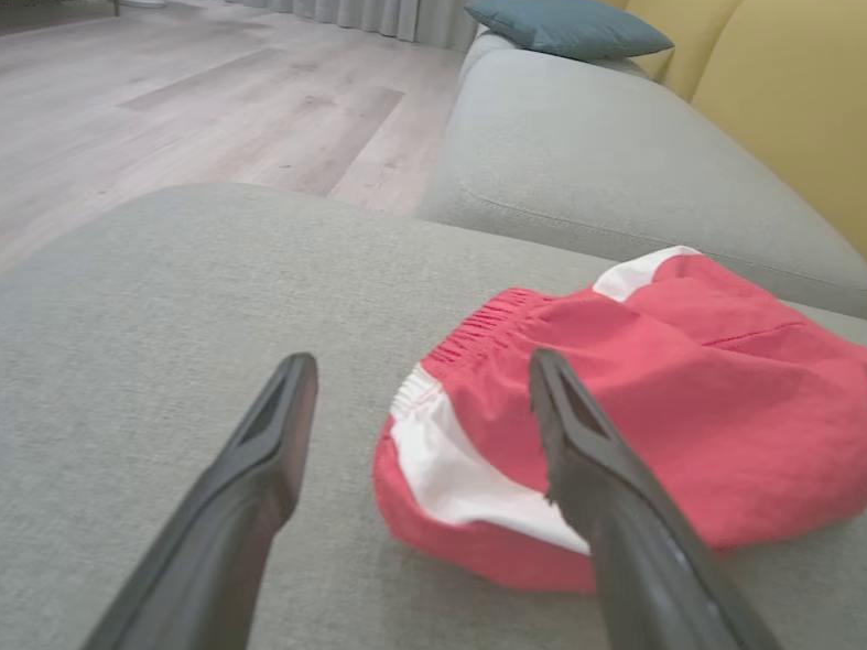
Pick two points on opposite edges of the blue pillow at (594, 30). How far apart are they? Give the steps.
Physical span ≈ 64.5 cm
Edges: (467, 5), (672, 46)
Span in pixels = √((672 − 467)² + (46 − 5)²) = 209 px
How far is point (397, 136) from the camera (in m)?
1.79
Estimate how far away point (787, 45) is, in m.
1.04
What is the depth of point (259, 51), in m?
2.44
